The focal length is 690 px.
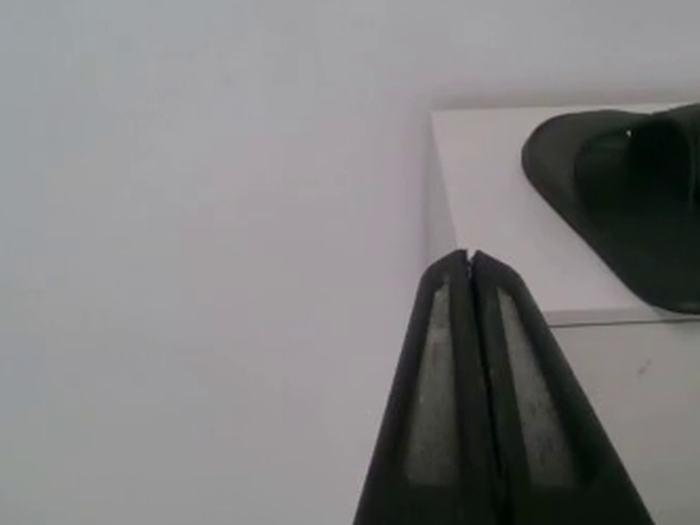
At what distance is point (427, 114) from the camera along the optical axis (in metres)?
0.493

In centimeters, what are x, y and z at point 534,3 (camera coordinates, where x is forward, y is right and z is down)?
(45.6, 12.3, -17.2)

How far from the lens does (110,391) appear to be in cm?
62.4

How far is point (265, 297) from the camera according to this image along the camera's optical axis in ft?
1.879

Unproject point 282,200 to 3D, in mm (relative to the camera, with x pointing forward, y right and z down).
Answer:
(527, -50, -46)

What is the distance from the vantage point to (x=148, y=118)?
1.620ft

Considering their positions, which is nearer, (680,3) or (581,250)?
(581,250)

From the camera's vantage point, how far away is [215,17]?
1.510 feet

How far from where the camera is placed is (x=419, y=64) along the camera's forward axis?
0.475 m

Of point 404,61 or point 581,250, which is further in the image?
point 404,61

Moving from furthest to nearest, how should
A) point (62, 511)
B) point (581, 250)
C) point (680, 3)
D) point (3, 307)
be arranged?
point (62, 511) → point (3, 307) → point (680, 3) → point (581, 250)

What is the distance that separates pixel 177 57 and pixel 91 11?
0.057 meters

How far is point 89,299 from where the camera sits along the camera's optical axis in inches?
22.45

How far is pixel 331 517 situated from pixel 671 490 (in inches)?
17.77

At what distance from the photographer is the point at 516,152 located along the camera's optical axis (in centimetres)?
41.1

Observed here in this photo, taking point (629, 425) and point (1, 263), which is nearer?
point (629, 425)

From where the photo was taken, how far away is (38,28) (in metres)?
0.464

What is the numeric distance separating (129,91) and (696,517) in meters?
0.447

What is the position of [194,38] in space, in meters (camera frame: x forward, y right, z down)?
(0.467, -0.101, -0.145)

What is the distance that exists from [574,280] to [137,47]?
329 millimetres

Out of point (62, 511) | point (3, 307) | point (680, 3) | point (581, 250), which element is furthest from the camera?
point (62, 511)

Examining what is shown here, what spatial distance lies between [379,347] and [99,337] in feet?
0.769

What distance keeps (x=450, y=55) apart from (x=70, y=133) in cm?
26.8
